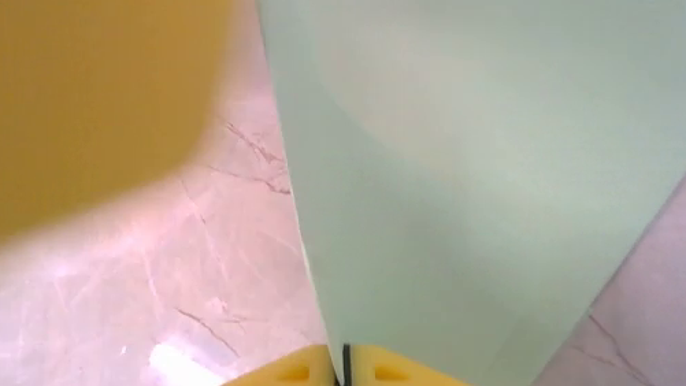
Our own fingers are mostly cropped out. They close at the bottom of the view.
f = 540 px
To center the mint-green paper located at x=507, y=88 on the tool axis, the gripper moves 3.2 centimetres right and 4.1 centimetres up.
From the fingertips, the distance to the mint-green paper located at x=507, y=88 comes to 6.2 centimetres.
